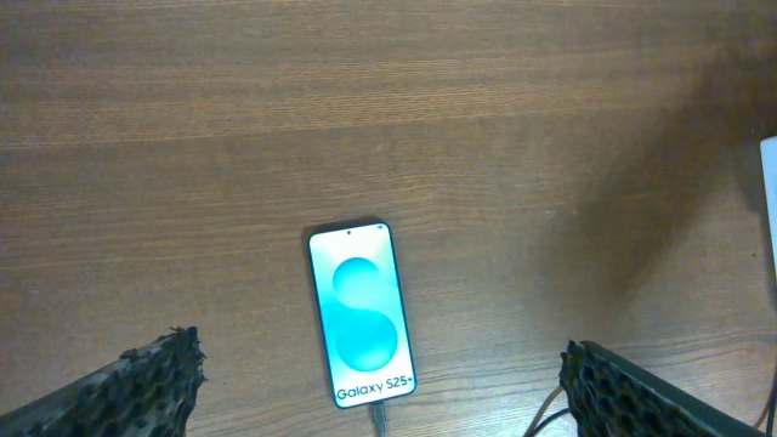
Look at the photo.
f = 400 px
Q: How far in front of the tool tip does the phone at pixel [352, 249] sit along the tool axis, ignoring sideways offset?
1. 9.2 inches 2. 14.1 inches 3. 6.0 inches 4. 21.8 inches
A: 1. 9.2 inches
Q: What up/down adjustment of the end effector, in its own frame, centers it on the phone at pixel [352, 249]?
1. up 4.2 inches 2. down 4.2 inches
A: 2. down 4.2 inches
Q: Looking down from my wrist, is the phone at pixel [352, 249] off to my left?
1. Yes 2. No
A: 1. Yes
